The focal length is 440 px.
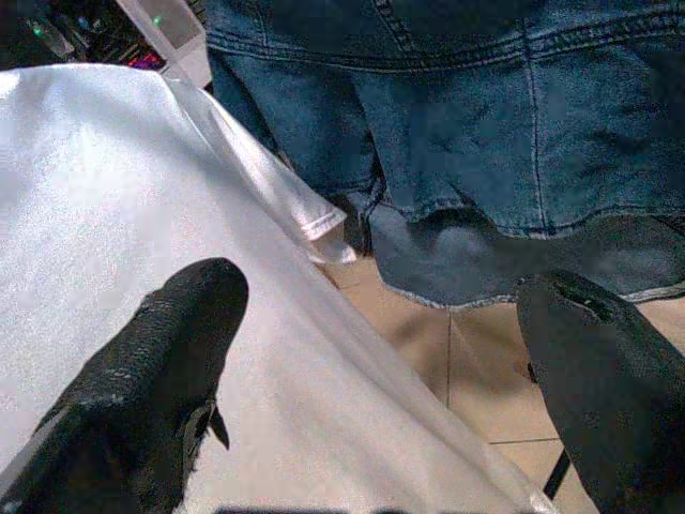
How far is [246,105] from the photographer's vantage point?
39.9cm

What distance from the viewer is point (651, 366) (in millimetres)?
64

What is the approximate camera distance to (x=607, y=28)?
0.706 ft

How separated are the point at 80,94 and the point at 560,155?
0.285 metres

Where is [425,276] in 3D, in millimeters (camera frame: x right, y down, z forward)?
(87, 22, 480)

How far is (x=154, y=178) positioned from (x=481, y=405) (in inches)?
32.16

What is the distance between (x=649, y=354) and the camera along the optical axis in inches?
2.61

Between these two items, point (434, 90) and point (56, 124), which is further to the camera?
point (434, 90)

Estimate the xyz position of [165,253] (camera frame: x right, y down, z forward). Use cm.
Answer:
(-10.2, -0.2, 24.7)

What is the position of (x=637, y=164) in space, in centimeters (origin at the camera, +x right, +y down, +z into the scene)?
(16.8, -5.3, 25.1)

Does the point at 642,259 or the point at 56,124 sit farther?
the point at 642,259

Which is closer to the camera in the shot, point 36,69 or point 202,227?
point 36,69

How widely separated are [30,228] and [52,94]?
0.090 m

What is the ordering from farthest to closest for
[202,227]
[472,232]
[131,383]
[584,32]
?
[472,232] > [202,227] > [584,32] > [131,383]

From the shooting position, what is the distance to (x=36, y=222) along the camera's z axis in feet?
0.633

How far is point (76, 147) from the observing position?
0.758 ft

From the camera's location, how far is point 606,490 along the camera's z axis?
2.76 inches

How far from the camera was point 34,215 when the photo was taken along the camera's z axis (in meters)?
0.193

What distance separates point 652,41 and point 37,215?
29.8 cm

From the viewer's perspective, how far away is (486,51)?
0.825ft

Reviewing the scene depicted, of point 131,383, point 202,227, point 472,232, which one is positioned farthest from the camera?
point 472,232

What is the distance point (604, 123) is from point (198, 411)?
256 mm

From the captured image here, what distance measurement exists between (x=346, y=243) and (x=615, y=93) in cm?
29.3
